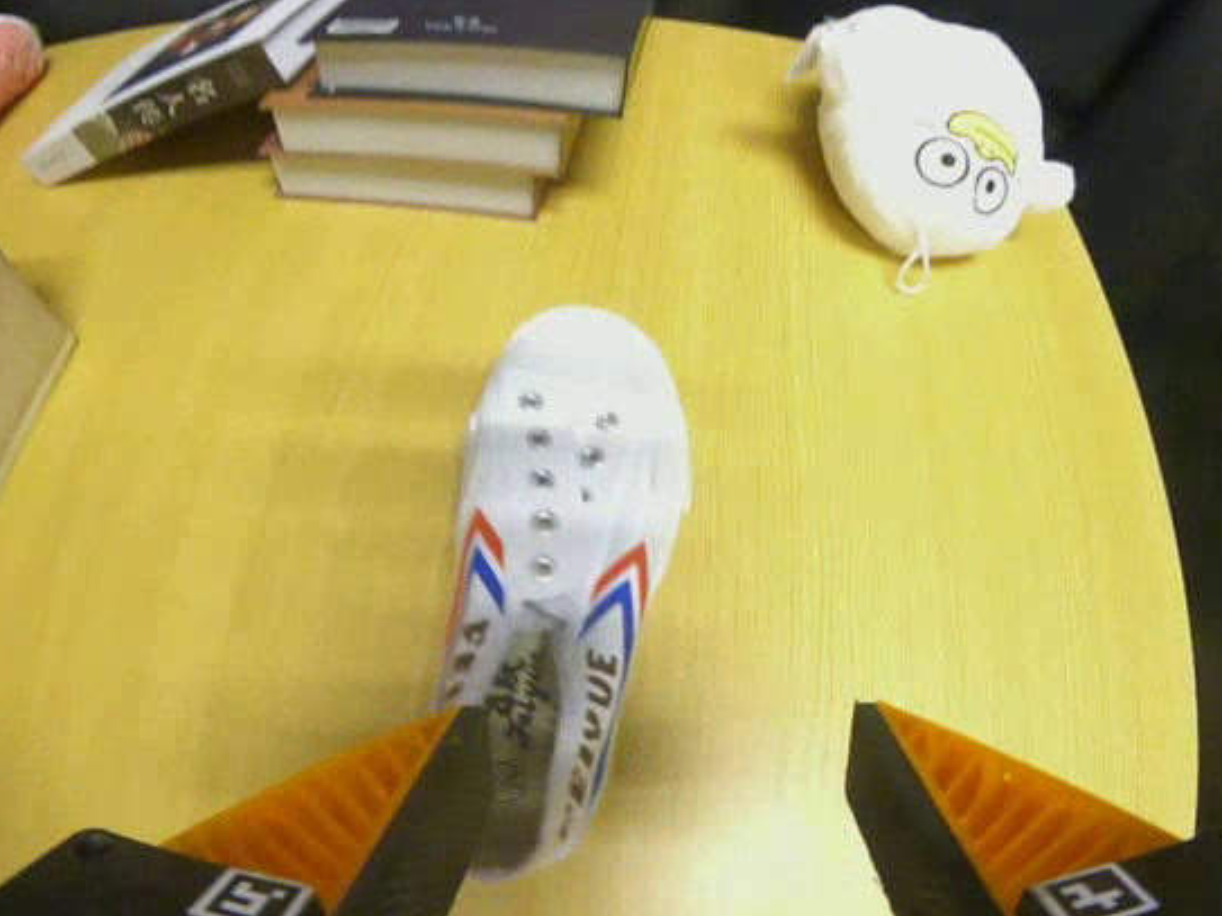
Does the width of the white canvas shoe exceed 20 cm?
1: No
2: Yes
1: No
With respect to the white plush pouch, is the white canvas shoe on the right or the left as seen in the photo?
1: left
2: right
1: left
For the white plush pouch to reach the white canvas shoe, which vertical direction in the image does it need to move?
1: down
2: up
1: down
